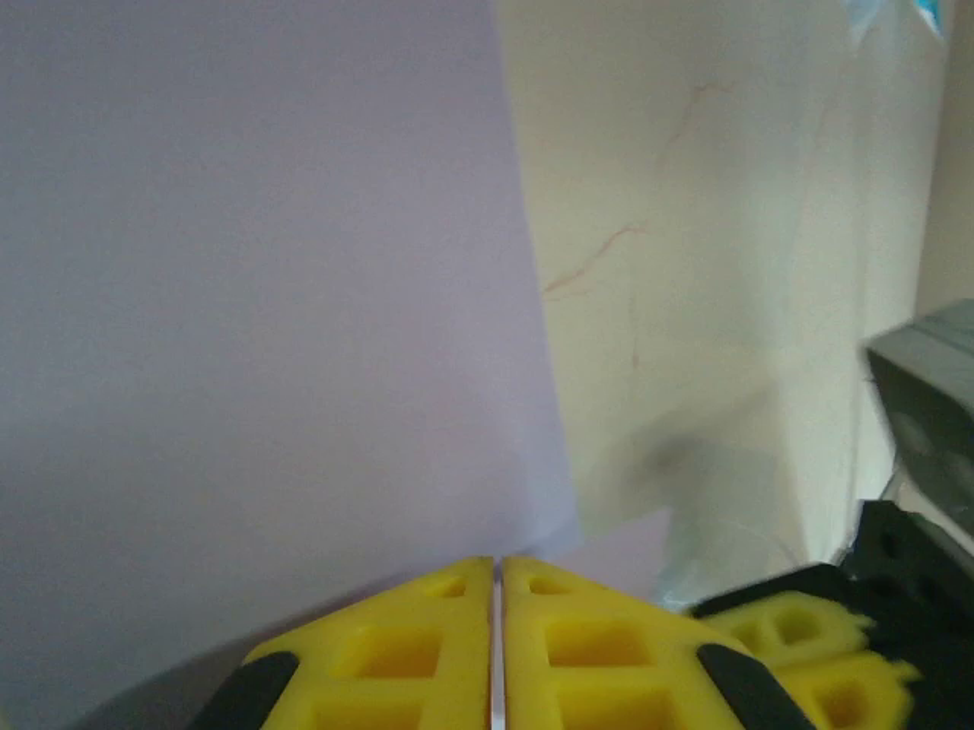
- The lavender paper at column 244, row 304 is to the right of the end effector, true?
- no
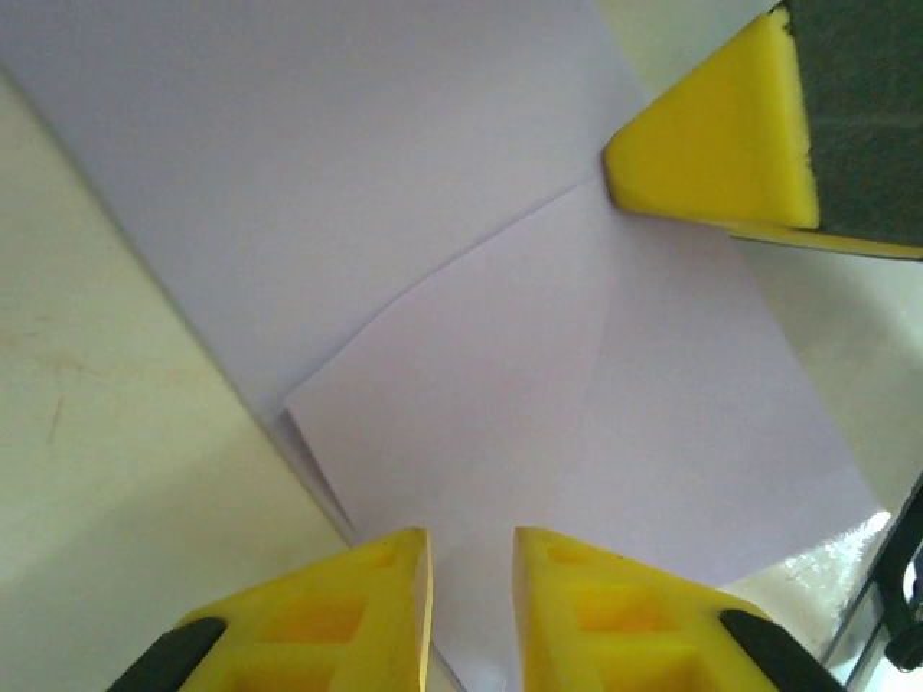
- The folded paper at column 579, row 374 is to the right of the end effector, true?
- yes
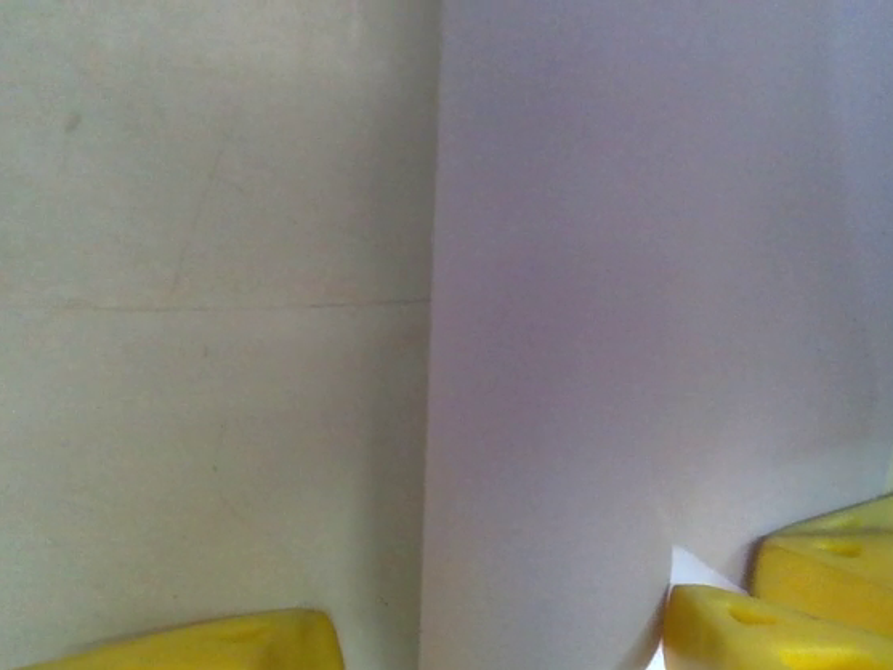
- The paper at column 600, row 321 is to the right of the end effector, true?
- yes
